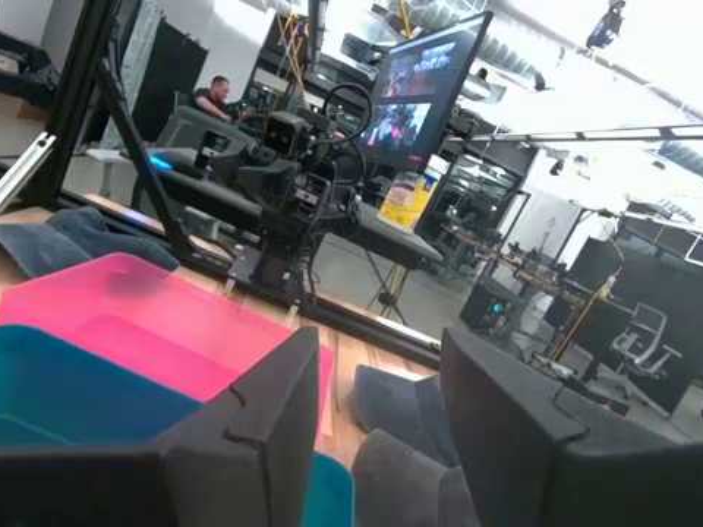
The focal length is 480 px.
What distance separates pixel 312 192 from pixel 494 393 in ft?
1.721

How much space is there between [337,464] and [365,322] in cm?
51.8

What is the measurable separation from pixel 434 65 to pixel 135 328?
0.978m

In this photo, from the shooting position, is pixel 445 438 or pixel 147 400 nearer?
pixel 147 400

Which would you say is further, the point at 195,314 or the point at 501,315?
the point at 501,315

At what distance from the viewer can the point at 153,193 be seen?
0.699 meters

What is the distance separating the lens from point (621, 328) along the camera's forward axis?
4157 millimetres

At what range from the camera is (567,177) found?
15.698ft

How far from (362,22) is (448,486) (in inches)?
192.16

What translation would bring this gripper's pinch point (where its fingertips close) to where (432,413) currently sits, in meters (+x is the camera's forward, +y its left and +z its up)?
(0.419, -0.082, -0.148)

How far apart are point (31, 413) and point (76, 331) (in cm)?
14.3

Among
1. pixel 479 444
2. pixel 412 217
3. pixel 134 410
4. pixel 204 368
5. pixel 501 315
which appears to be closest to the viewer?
pixel 479 444

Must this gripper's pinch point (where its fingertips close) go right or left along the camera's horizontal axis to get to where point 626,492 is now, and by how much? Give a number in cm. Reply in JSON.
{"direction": "right", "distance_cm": 2.0}

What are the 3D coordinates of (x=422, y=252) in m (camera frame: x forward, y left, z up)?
(1.123, -0.166, 0.025)

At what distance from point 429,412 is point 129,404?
33.0cm

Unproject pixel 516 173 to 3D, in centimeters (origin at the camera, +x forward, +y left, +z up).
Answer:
(485.1, -167.2, 91.4)

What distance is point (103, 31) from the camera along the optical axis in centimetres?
62.4

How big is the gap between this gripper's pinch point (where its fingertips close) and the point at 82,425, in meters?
0.287

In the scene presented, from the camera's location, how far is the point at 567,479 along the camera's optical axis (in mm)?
59

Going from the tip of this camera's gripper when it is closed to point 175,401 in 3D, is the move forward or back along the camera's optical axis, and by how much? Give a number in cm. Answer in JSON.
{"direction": "forward", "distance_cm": 20.4}

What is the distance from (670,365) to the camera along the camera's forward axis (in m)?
4.013

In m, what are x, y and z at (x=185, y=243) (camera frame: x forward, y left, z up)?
(0.728, 0.258, 0.030)

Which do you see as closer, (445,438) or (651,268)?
(445,438)

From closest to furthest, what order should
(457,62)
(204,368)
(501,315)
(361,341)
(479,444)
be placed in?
(479,444) < (204,368) < (361,341) < (457,62) < (501,315)

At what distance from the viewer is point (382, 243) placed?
111.1 cm

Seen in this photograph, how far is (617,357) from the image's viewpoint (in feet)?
13.613

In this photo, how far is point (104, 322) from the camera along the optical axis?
18.34 inches
